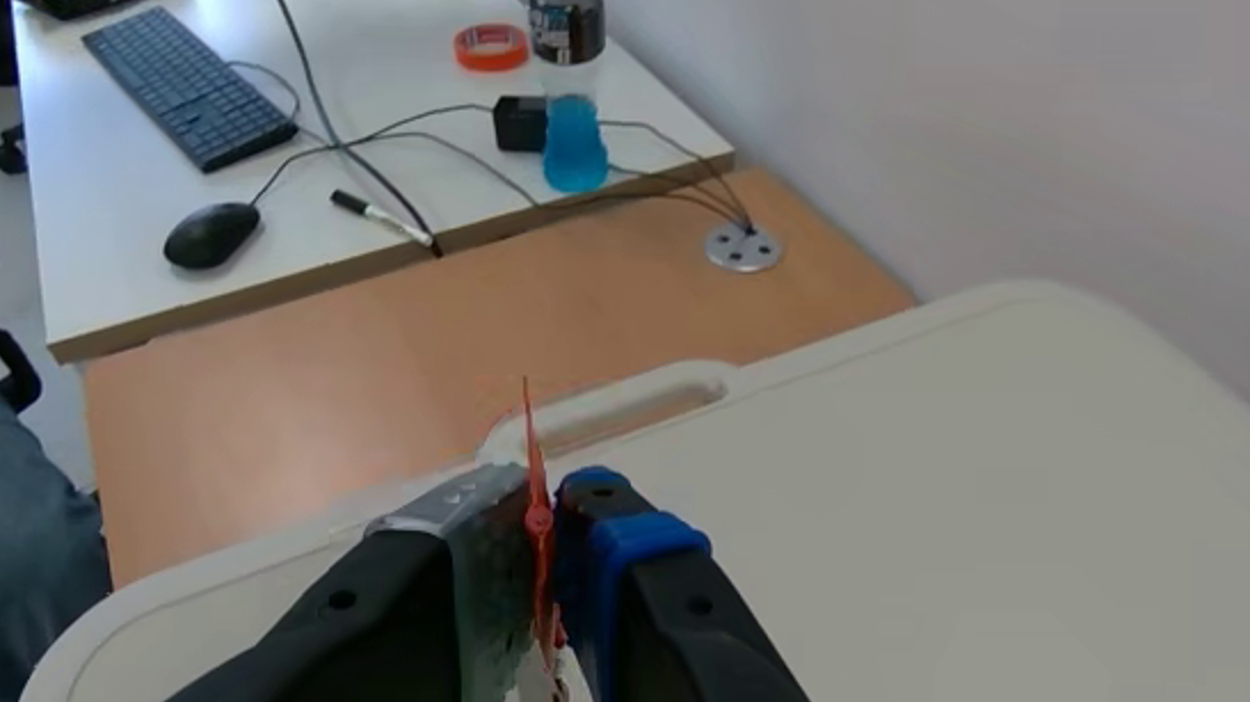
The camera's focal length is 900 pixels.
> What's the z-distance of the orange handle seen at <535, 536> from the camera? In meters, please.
Around 0.125 m.
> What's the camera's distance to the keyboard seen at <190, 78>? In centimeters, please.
Roughly 106.8 cm.
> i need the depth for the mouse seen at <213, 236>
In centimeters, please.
Roughly 84.9 cm from the viewpoint.
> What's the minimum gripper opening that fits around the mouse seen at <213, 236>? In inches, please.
About 2.2 in, judging by the image.
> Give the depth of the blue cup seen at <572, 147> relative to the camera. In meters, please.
Close to 0.919 m.
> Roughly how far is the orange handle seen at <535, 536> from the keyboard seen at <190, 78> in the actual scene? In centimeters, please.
About 118.5 cm.
